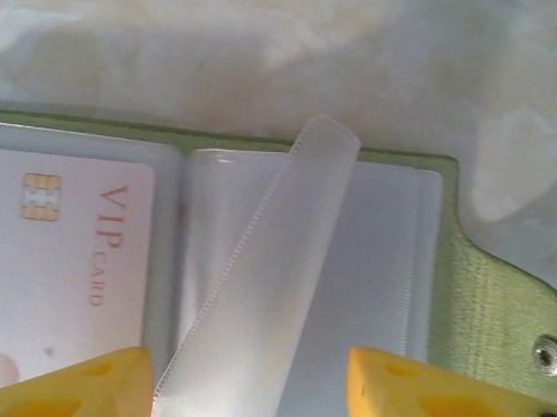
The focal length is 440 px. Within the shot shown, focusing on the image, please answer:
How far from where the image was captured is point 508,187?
0.15 metres

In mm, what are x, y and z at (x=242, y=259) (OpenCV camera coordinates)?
(-10, 14, 117)

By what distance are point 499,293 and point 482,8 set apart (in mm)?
88

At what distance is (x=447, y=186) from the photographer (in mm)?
137

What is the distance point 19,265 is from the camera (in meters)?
0.10

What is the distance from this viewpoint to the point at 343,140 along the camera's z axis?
126 mm

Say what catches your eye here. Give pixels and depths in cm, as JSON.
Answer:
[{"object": "card holder", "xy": [500, 288], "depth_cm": 13.6}, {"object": "pink card", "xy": [36, 266], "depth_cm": 10.5}]

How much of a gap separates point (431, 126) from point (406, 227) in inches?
1.34

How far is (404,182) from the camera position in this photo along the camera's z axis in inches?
5.03

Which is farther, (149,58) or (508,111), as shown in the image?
(508,111)

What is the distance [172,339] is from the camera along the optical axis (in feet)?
0.38

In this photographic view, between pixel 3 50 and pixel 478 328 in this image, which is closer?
pixel 3 50

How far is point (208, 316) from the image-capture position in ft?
0.38

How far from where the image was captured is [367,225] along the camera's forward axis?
0.12 metres

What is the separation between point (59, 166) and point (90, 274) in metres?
0.03

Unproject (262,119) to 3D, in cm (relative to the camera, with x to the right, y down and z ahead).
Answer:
(-0.5, -2.6, 12.6)

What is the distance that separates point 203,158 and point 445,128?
77mm

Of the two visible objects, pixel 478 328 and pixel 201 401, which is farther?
pixel 478 328
